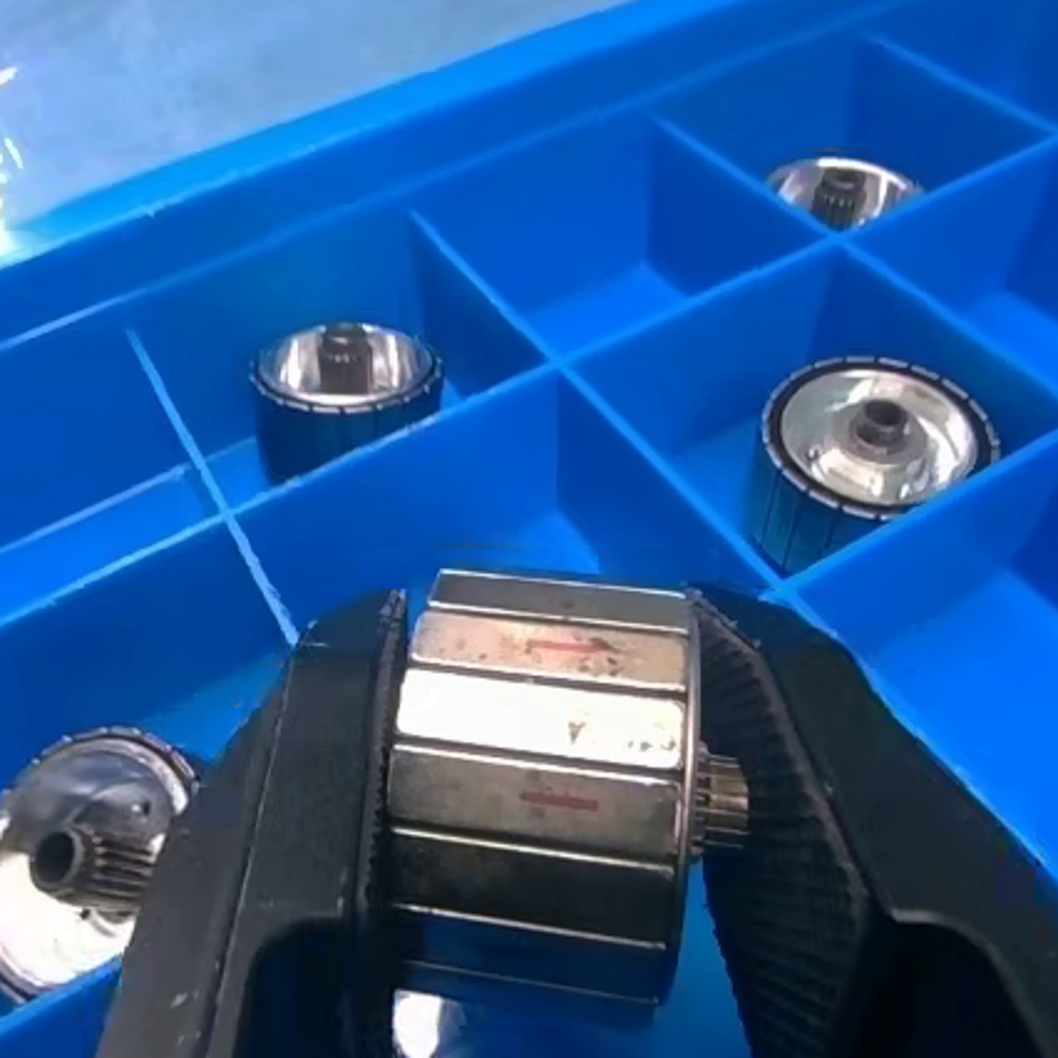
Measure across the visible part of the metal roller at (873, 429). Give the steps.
True size ~ 3.6 cm
Edges: (751, 496), (957, 385)
Size in the image = sqrt((957 - 751)**2 + (496 - 385)**2) = 234 px
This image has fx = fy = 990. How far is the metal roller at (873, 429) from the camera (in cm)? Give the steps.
Depth = focal length * true size / size in the image = 990 * 3.6 / 234 = 15.2 cm
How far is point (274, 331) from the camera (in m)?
0.180
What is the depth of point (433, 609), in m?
0.086
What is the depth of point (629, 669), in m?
0.079
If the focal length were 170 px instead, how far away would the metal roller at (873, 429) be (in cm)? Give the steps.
Depth = focal length * true size / size in the image = 170 * 3.6 / 234 = 2.6 cm
